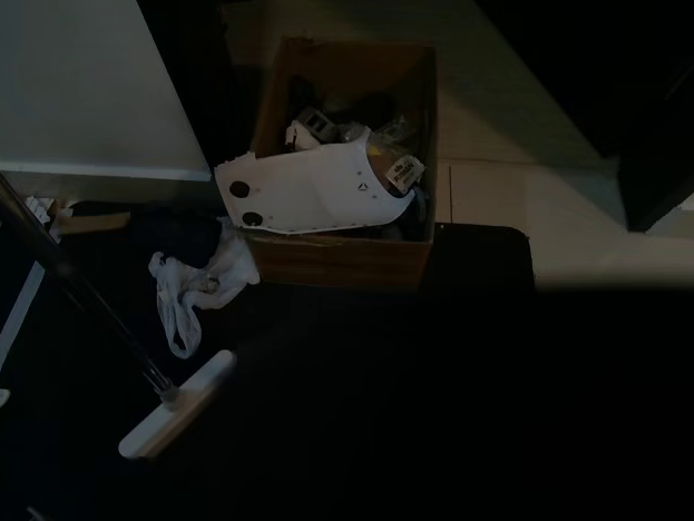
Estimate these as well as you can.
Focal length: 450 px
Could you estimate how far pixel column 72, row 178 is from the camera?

approx. 629 mm

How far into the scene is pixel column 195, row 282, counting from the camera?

approx. 581 mm

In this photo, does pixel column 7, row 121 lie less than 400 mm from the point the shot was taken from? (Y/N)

N

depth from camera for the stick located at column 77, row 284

approx. 303 mm

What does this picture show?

A dimly lit floor seen from above, with an open box of assorted items, a crumpled plastic bag and a long-handled tool with a flat head.

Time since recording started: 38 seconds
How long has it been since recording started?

38 seconds

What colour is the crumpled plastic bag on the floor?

White

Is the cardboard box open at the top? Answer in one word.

Yes

